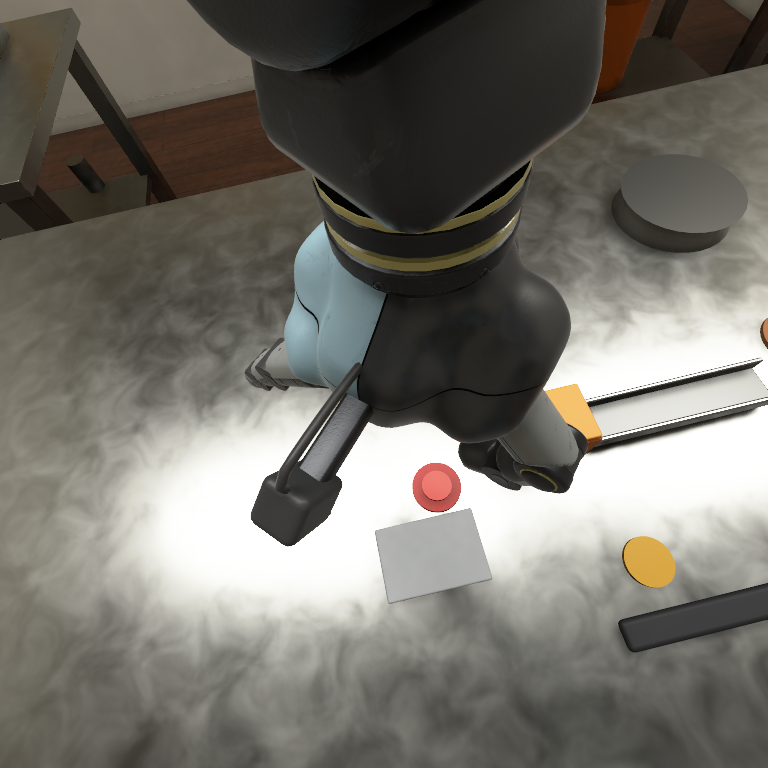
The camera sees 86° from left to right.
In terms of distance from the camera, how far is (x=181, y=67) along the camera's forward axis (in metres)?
2.433

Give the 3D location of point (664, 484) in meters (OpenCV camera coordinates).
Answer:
(0.334, 0.120, 0.492)

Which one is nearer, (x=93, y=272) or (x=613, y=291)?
(x=613, y=291)

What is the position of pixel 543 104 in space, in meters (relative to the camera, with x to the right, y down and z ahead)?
(0.032, -0.056, 0.083)

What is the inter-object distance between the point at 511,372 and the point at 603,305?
22.27 inches

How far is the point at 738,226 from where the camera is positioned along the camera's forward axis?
2.153 ft

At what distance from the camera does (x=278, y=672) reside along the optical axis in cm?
44.3

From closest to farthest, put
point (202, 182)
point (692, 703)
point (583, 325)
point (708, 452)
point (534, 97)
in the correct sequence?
point (534, 97), point (692, 703), point (708, 452), point (583, 325), point (202, 182)

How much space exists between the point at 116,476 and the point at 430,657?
1.514 ft

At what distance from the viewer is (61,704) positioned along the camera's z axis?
0.448 meters

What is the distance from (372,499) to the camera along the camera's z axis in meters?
0.516

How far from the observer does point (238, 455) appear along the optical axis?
1.836 ft

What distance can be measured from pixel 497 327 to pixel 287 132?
80 mm

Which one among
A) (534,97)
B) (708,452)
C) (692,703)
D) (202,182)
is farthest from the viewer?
(202,182)

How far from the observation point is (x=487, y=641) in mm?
438

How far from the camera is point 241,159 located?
2.297 meters

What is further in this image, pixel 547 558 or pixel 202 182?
pixel 202 182

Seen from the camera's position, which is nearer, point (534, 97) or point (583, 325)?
point (534, 97)

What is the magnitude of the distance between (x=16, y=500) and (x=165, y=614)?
28.0 cm

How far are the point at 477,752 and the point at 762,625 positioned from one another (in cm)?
31.7

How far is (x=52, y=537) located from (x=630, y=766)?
691 millimetres

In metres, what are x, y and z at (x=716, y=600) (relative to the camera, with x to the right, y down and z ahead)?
(0.343, 0.223, 0.426)

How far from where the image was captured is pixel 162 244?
29.99 inches
